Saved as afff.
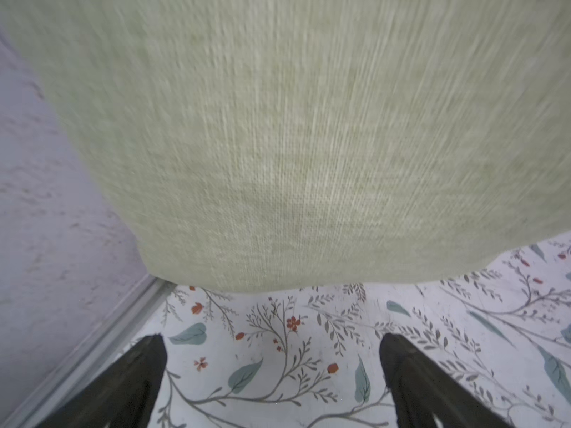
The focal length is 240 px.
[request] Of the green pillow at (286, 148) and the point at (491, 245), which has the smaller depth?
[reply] green pillow at (286, 148)
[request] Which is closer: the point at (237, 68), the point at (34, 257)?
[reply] point at (237, 68)
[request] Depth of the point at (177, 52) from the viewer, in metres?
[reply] 0.077
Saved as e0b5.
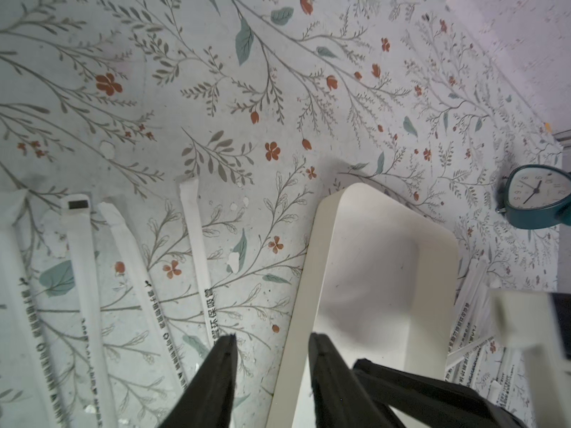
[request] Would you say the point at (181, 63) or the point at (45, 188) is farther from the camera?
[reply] point at (181, 63)
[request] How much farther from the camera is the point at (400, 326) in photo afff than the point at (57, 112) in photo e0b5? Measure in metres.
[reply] 0.068
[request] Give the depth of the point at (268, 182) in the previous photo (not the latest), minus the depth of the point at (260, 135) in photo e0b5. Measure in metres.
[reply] -0.101
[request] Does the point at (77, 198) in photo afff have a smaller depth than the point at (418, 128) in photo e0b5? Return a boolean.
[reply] True
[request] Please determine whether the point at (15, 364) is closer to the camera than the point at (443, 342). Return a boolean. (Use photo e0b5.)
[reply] True
